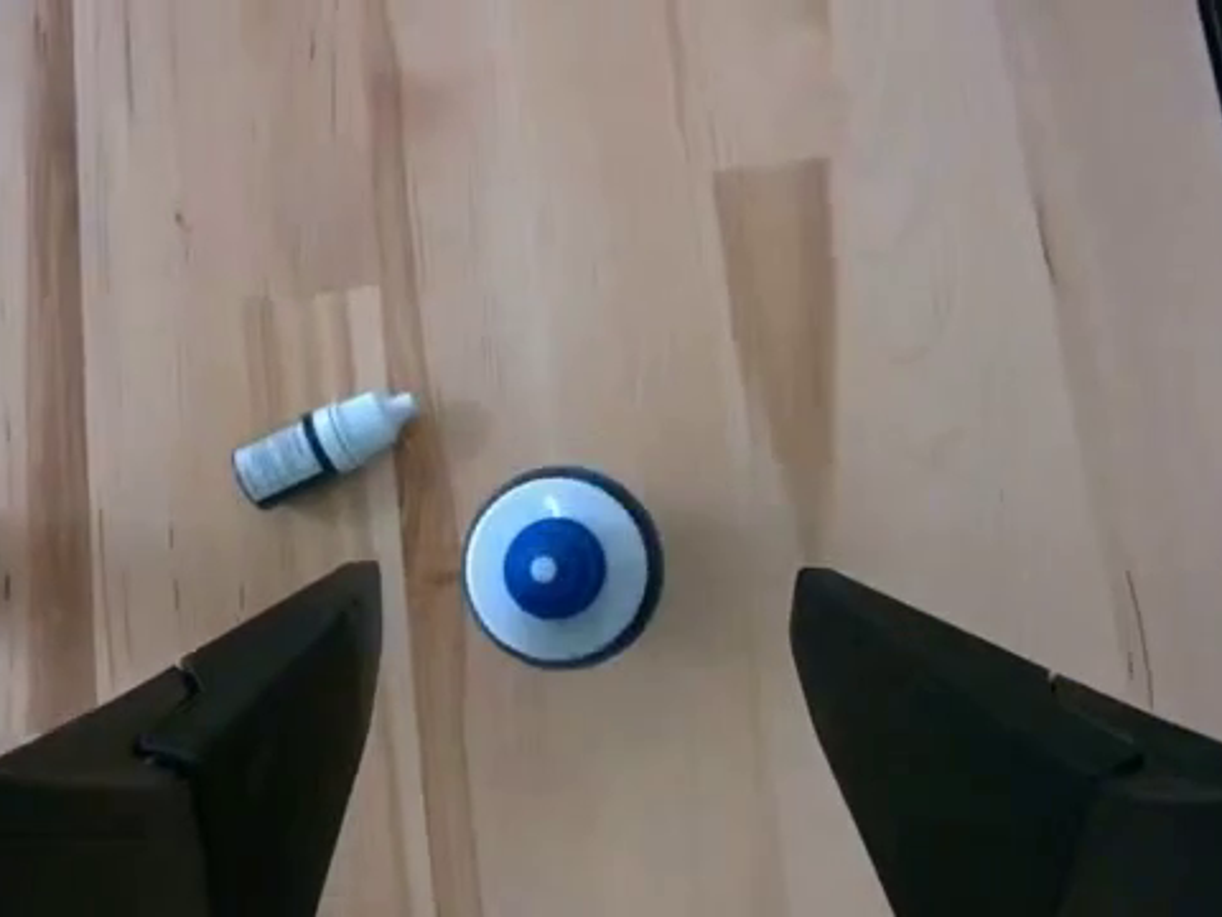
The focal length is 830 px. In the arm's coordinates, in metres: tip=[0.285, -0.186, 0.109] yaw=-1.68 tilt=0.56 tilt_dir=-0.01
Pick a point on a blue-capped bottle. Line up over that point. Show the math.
Blue-capped bottle: at (561, 561)
Where the gripper would land: (603, 613)
Error right in the picture ~ -0.006 m
Error up in the picture ~ 0.007 m
Picture right, in the arm's axes = (cos(yaw), sin(yaw)) = (cos(-1.68), sin(-1.68)) = (-0.109, -0.994)
Picture up, in the arm's axes = (-sin(yaw), cos(yaw)) = (0.994, -0.109)
Move = error right * picture right + error up * picture up = -0.006 * (-0.109, -0.994) + 0.007 * (0.994, -0.109) = (0.008, 0.005) m
Goal = tip + move = (0.285, -0.186) + (0.008, 0.005) = (0.293, -0.181) m
Length of the move = sqrt(0.008**2 + 0.005**2) = 0.009 m
Already lined up (within 0.02 m)? 0.009 < 0.02, so yes
